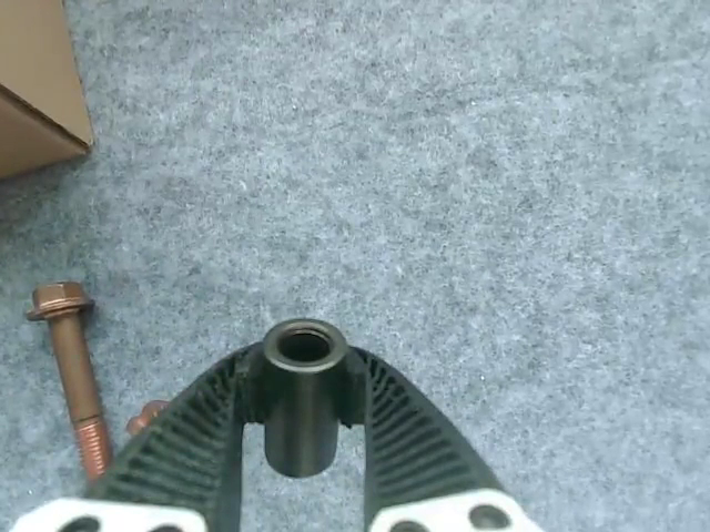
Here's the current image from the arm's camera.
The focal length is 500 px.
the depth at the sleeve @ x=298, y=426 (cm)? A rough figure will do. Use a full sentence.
Along the camera's viewing axis, the sleeve @ x=298, y=426 is 11 cm out.
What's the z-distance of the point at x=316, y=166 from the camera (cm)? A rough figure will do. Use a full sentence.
From the lens, the point at x=316, y=166 is about 18 cm away.
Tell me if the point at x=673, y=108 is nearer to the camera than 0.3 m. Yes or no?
Yes
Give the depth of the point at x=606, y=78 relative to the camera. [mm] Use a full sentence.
The point at x=606, y=78 is at a depth of 176 mm.
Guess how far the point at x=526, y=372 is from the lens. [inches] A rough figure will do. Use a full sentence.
Along the camera's viewing axis, the point at x=526, y=372 is 6 in out.
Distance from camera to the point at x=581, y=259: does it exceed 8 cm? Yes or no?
Yes
